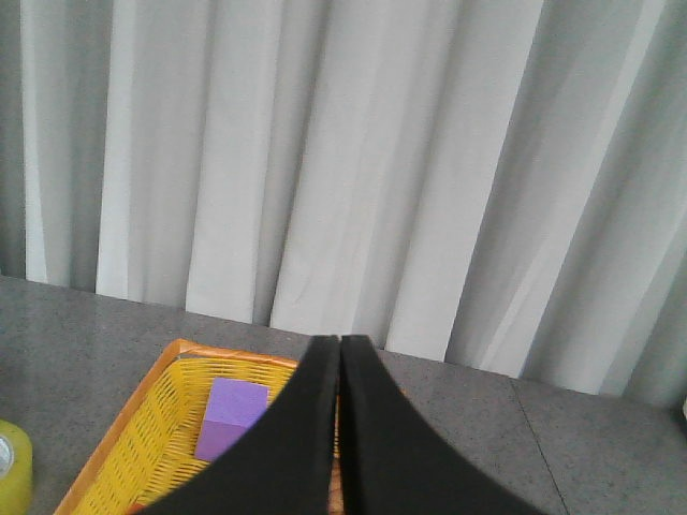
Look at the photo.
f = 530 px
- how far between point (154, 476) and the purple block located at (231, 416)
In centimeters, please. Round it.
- roughly 9 centimeters
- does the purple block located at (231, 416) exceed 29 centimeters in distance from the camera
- yes
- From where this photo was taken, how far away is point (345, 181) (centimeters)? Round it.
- roughly 71 centimeters
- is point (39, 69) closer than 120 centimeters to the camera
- yes
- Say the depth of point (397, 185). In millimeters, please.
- roughly 749 millimeters
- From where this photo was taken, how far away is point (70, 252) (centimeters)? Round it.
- roughly 82 centimeters
